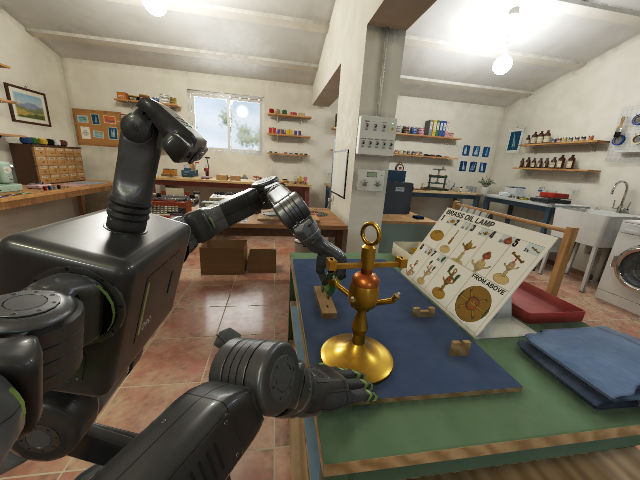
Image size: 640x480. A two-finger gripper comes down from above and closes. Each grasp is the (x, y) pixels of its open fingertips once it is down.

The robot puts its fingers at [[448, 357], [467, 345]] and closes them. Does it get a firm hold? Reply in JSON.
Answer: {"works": true}

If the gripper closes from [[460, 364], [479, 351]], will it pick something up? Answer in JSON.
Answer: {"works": false, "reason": "slips"}

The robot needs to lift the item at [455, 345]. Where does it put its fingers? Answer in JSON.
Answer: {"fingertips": [[447, 351], [471, 352]]}

